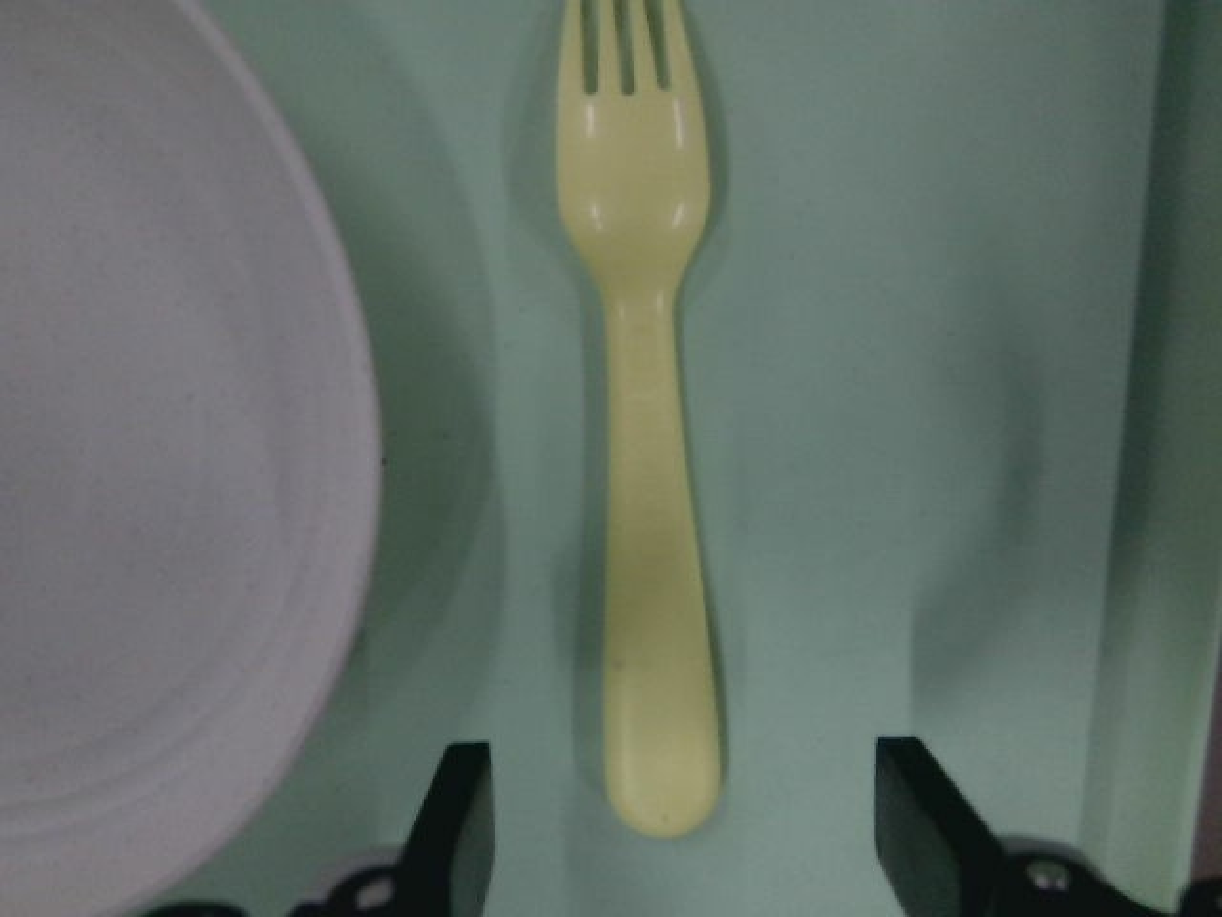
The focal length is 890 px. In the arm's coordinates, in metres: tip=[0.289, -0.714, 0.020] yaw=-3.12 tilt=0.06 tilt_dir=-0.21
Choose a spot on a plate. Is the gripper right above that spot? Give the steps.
Plate: at (188, 402)
Spot straight below the gripper: (680, 759)
Gap right in the image ~ -0.091 m
Gap up in the image ~ 0.070 m
Image right, in the arm's axes = (cos(yaw), sin(yaw)) = (cos(-3.12), sin(-3.12)) = (-1.000, -0.022)
Image up, in the arm's axes = (-sin(yaw), cos(yaw)) = (0.022, -1.000)
Move = gap right * image right + gap up * image up = -0.091 * (-1.000, -0.022) + 0.070 * (0.022, -1.000) = (0.093, -0.068) m
Target = tip + move = (0.289, -0.714) + (0.093, -0.068) = (0.382, -0.782) m
Distance to move = sqrt(0.093**2 + (-0.068)**2) = 0.115 m
Lined up (within 0.02 m)? 0.115 >= 0.02, so no
